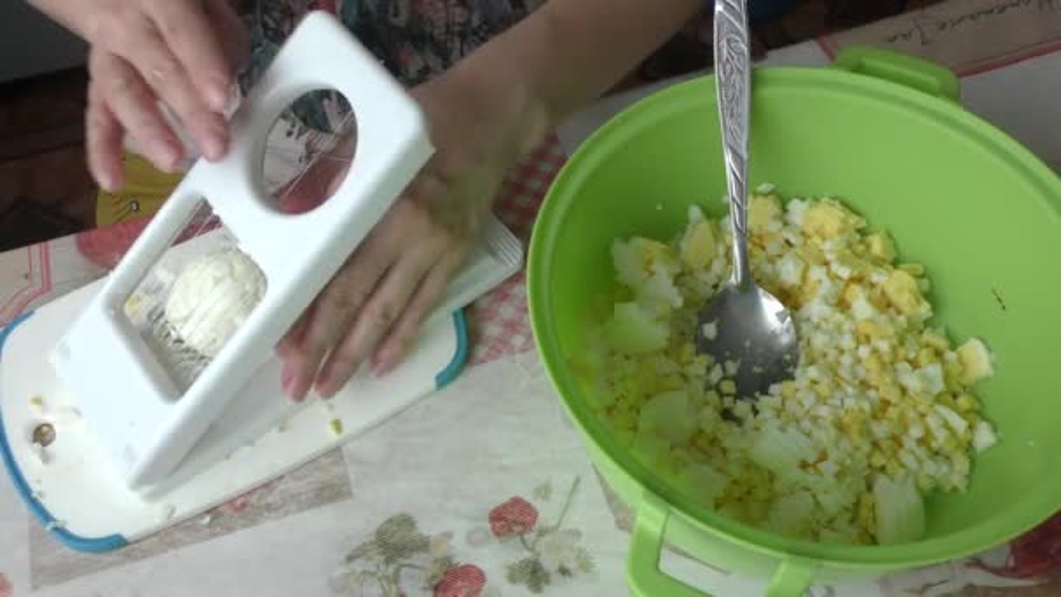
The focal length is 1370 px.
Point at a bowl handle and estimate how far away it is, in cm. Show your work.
Position in the image: (901, 70)
Endpoints: (840, 53), (960, 88)
Apparent size = √((960 - 840)² + (88 - 53)²) = 125 px
Physical size ≈ 7.0 cm
Distance from the camera = focal length × physical size / apparent size = 1370 × 7.0 / 125 = 76.7 cm
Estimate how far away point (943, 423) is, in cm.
73.7
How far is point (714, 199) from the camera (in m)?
0.815
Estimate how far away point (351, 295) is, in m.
0.735
